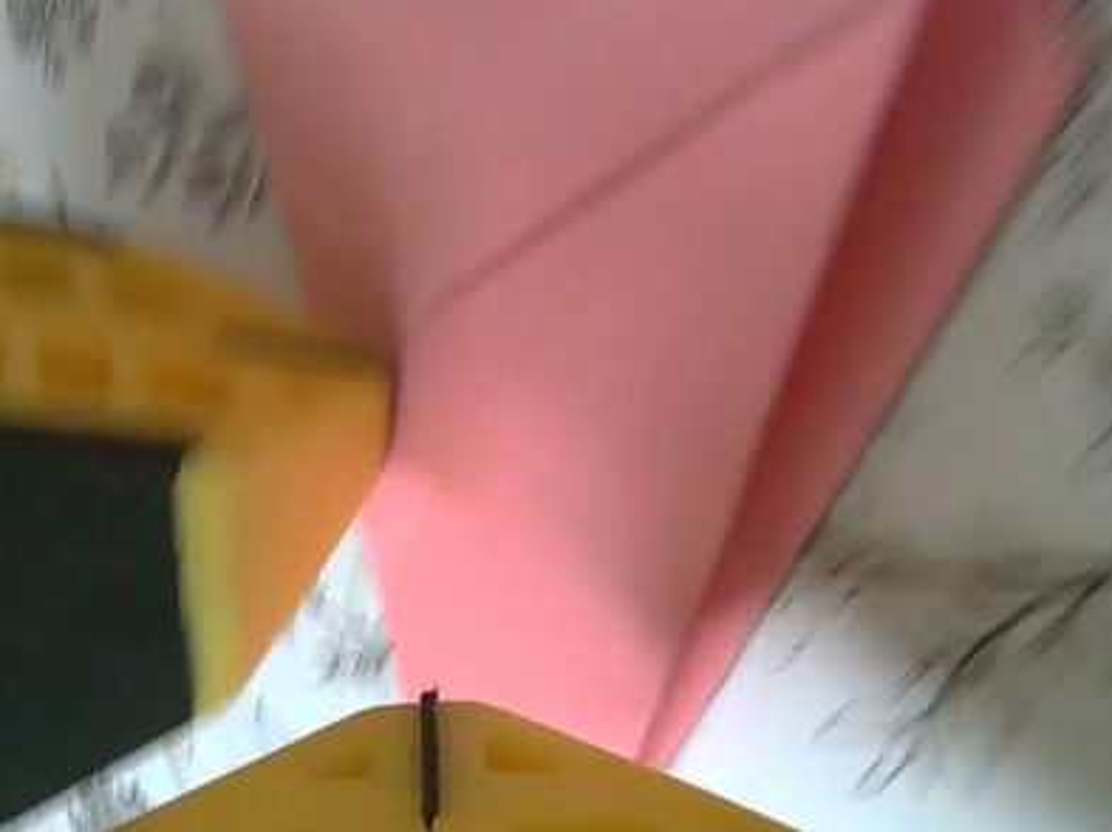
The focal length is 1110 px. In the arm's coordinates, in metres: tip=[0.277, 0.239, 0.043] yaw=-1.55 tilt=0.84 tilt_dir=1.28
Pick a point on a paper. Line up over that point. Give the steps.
Paper: at (638, 168)
Going straight down, the gripper lands at: (656, 628)
Gap right in the picture ≈ -0.003 m
Gap up in the picture ≈ 0.048 m
Picture right, in the arm's axes = (cos(yaw), sin(yaw)) = (cos(-1.55), sin(-1.55)) = (0.021, -1.000)
Picture up, in the arm's axes = (-sin(yaw), cos(yaw)) = (1.000, 0.021)
Move = gap right · picture right + gap up · picture up = -0.003 · (0.021, -1.000) + 0.048 · (1.000, 0.021) = (0.048, 0.004) m
New position = tip + move = (0.277, 0.239) + (0.048, 0.004) = (0.325, 0.243) m
Distance to move = √(0.048² + 0.004²) = 0.048 m
Already lined up (within 0.02 m)? 0.048 ≥ 0.02, so no
